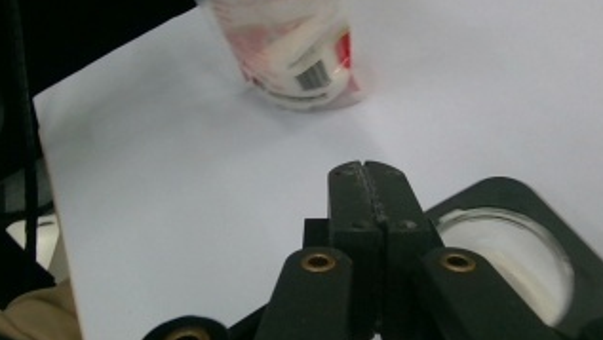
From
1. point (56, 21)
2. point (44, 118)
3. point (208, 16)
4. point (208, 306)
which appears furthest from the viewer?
point (56, 21)

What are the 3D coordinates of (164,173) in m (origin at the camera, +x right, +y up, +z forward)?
(-0.118, -0.004, 0.368)

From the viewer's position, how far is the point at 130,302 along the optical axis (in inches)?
11.98

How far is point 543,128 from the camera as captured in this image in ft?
0.905

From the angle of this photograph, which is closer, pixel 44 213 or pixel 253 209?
pixel 253 209

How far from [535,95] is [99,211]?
36.5cm

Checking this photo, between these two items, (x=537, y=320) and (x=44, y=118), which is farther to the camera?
(x=44, y=118)

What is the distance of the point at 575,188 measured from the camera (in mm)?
245

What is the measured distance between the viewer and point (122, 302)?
0.306 metres

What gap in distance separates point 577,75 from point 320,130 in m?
0.197

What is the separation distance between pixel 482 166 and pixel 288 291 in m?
0.244

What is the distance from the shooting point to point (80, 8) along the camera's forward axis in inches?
22.00

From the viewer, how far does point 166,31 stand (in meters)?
0.507

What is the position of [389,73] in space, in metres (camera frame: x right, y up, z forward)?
(0.076, 0.083, 0.353)

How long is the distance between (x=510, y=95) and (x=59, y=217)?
0.391 m

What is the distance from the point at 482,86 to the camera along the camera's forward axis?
0.313m

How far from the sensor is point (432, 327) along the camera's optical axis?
0.237ft

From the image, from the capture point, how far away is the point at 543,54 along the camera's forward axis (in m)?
0.311

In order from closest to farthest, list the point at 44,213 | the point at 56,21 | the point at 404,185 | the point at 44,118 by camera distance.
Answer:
the point at 404,185 → the point at 44,118 → the point at 56,21 → the point at 44,213

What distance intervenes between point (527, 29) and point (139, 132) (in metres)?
0.362

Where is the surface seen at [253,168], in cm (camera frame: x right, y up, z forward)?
(-3.8, 0.1, 34.0)

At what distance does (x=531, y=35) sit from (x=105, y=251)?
0.387 m

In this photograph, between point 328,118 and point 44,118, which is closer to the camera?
point 328,118
